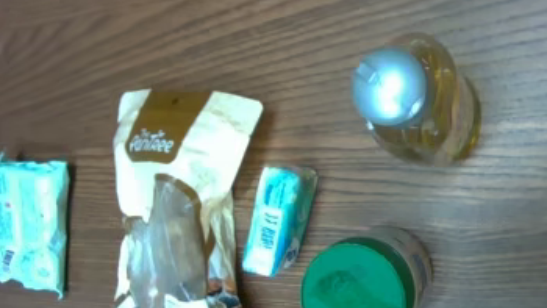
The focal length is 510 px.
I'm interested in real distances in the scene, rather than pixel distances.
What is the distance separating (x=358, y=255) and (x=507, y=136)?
0.135m

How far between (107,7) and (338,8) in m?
0.220

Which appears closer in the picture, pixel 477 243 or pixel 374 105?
pixel 374 105

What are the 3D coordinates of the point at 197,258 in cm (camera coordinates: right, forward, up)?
(-5.5, 39.0, -7.9)

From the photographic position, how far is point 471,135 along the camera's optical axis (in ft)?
1.057

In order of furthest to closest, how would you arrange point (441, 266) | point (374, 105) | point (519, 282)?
point (441, 266), point (519, 282), point (374, 105)

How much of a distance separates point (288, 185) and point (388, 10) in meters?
0.146

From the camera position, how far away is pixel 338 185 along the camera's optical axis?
0.381m

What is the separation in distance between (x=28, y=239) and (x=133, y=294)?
126 mm

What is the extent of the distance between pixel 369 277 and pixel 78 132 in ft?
1.084

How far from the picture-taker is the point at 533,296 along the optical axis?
312mm

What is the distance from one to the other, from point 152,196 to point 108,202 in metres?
0.100

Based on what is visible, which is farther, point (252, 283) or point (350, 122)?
point (252, 283)

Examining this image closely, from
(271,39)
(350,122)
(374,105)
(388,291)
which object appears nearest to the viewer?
(374,105)

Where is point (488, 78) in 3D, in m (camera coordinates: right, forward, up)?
(0.146, 0.332, 0.052)

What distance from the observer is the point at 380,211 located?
364 millimetres

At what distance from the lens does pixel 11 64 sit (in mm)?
542

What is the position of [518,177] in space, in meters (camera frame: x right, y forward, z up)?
(0.164, 0.320, -0.015)

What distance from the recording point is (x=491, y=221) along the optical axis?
0.327 meters

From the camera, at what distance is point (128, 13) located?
0.476 m

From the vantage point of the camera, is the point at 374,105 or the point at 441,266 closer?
the point at 374,105

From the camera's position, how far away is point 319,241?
1.267 ft

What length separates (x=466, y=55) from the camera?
1.112ft
